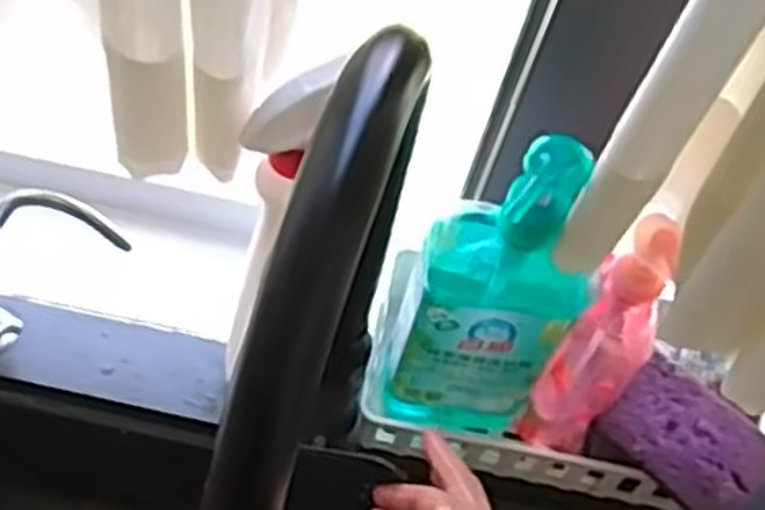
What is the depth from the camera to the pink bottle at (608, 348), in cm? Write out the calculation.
Edges: (675, 221), (548, 449)
Physical span across the line of sight ≈ 16.4 cm
Span in the image = √((675 - 548)² + (449 - 221)²) = 261 px
Focal length ≈ 990 px
Depth = focal length × physical span / span in the image = 990 × 16.4 / 261 = 62.2 cm
